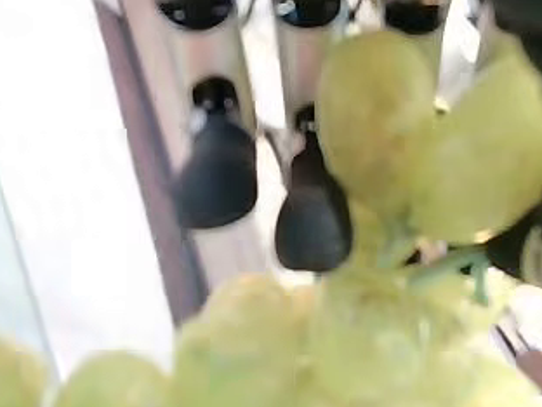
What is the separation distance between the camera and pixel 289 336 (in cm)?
10.9

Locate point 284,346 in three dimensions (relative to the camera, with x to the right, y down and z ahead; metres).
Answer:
(0.003, 0.029, 0.108)

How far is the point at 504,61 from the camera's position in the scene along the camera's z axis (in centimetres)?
9.3

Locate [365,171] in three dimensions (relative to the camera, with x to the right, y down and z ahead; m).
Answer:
(0.018, -0.006, 0.102)

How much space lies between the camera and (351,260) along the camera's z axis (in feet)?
0.352

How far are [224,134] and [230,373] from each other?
46 millimetres

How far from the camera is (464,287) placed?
0.102 metres

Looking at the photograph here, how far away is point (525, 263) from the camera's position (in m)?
0.091

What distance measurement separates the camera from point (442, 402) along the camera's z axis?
0.342 ft

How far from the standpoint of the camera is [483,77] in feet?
0.320

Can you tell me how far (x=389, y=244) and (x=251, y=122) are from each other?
39 mm

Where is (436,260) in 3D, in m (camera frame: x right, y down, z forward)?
(0.032, 0.011, 0.102)

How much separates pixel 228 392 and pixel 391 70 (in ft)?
0.225

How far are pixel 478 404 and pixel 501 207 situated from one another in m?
0.045

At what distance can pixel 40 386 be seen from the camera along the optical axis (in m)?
0.115

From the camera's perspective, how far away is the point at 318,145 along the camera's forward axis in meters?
0.112

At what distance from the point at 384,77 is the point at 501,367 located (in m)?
0.067
